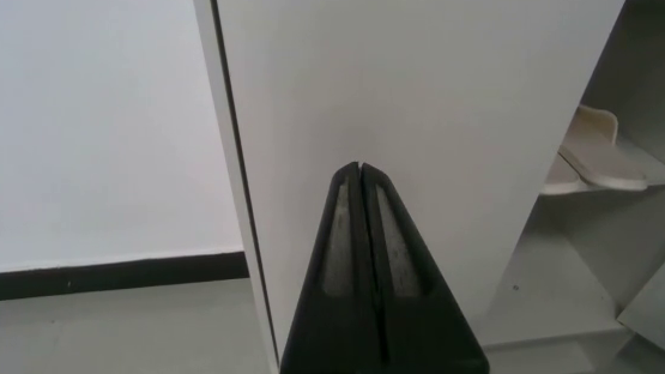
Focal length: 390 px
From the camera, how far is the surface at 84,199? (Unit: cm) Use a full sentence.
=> In camera coordinates, the surface at 84,199 has a depth of 56.1 cm.
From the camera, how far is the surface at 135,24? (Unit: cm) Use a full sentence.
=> In camera coordinates, the surface at 135,24 has a depth of 42.9 cm.
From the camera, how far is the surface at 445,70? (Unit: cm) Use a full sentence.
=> In camera coordinates, the surface at 445,70 has a depth of 20.8 cm.
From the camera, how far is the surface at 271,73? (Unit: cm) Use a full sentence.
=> In camera coordinates, the surface at 271,73 has a depth of 18.8 cm.
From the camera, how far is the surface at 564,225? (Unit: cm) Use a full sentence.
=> In camera coordinates, the surface at 564,225 has a depth of 60.5 cm.
